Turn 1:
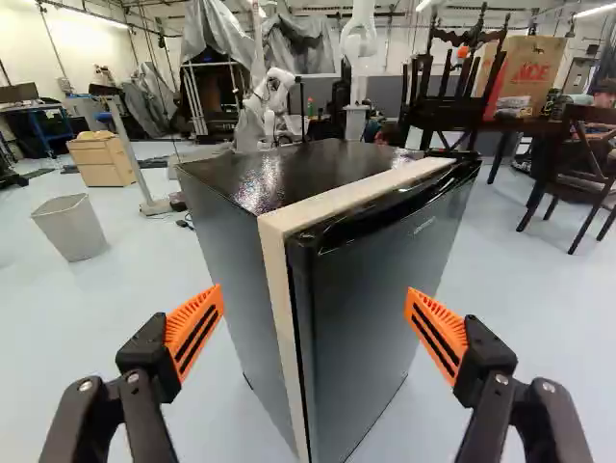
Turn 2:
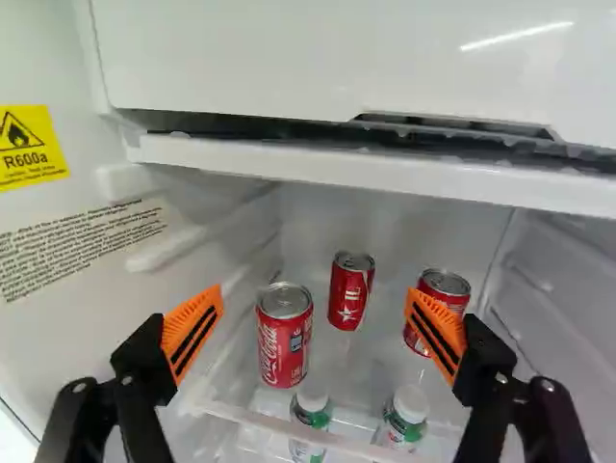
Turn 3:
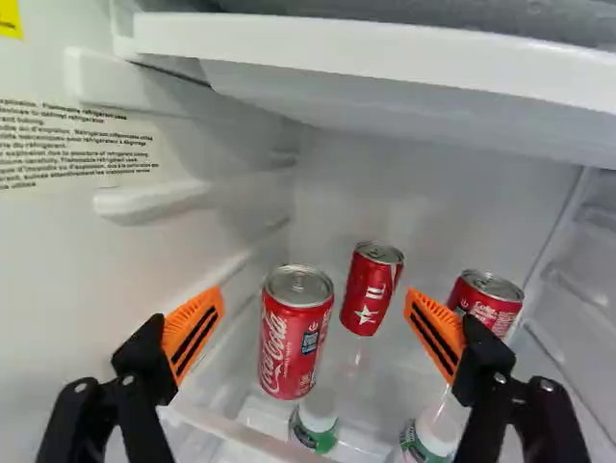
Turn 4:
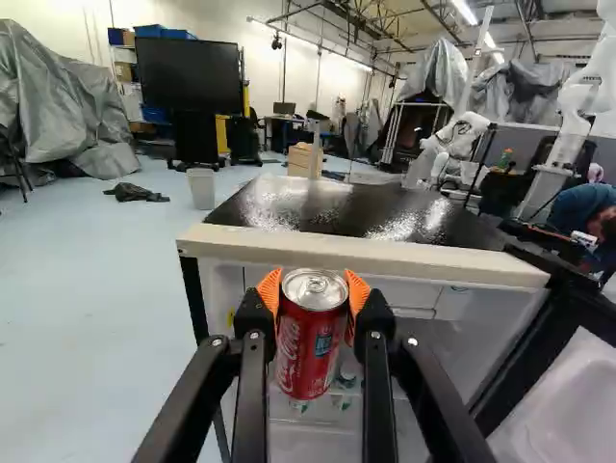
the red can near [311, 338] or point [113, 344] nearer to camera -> red can near [311, 338]
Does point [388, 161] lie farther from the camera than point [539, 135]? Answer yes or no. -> Yes
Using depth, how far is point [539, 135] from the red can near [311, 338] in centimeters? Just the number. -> 369
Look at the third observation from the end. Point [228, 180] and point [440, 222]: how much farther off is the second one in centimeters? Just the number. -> 12
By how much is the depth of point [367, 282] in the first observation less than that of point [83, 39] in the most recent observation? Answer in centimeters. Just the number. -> 314
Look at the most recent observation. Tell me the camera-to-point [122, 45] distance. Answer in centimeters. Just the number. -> 371
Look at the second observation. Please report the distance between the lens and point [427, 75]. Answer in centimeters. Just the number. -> 9
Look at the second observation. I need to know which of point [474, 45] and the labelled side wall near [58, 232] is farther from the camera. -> labelled side wall near [58, 232]
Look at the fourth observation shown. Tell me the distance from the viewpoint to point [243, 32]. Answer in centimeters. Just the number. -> 531
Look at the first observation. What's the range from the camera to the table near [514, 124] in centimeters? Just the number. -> 182
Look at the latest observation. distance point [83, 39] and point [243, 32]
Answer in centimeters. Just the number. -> 323
